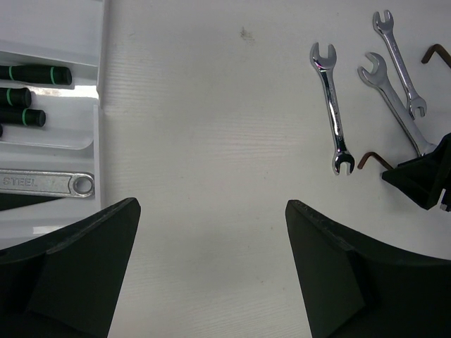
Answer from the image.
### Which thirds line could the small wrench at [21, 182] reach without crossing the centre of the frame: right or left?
left

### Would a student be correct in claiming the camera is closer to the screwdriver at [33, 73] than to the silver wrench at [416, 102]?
yes

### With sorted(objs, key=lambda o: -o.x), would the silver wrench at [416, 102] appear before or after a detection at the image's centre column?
before

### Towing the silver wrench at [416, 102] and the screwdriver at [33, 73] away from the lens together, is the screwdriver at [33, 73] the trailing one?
yes

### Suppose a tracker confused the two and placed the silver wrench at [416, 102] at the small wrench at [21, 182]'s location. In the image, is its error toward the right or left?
left

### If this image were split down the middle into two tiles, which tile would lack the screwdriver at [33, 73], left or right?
right

